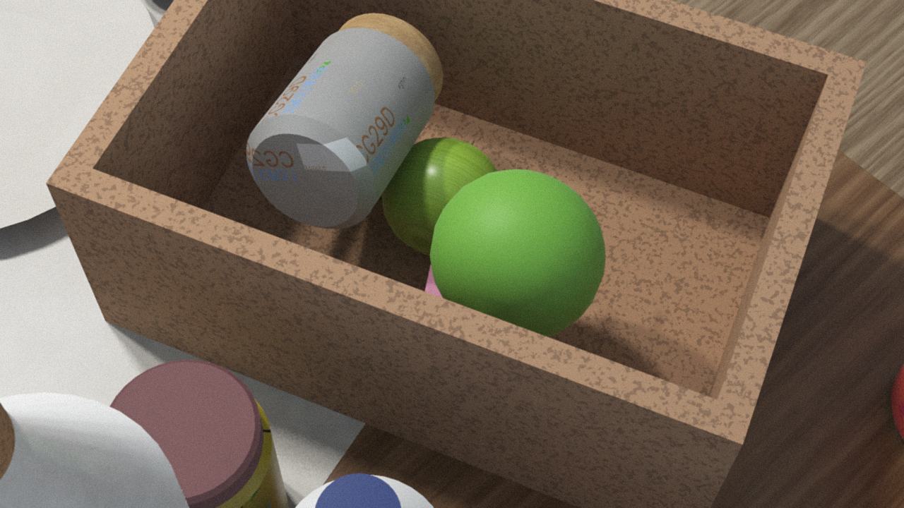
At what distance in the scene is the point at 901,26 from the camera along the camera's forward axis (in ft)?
5.94

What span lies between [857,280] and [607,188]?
135 millimetres

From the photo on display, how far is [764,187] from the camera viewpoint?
0.67 m

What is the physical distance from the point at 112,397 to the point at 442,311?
0.648 ft

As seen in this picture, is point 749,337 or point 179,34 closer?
point 749,337

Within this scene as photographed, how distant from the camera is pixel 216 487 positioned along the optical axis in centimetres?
50.0

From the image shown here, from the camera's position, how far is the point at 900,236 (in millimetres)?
688

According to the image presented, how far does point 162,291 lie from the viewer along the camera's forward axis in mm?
594

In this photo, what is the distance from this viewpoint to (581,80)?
65.9 cm

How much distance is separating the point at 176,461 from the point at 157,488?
154 millimetres

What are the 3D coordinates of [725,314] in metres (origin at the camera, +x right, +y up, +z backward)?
(0.136, -0.030, -0.658)

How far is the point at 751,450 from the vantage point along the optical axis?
2.047ft

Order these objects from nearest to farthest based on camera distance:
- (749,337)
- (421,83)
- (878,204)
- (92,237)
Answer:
(749,337), (92,237), (421,83), (878,204)

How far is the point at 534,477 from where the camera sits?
1.966 feet

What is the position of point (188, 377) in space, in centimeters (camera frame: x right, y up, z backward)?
(-10.4, -4.9, -52.3)

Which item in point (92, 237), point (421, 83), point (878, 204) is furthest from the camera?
point (878, 204)

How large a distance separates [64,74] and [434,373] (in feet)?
1.01

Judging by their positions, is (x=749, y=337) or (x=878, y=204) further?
(x=878, y=204)

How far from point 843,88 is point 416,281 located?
0.22 m

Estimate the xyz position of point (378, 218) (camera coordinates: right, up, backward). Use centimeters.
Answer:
(-3.8, 1.8, -68.4)

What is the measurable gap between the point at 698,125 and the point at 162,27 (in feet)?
0.85

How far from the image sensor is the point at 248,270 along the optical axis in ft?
1.78
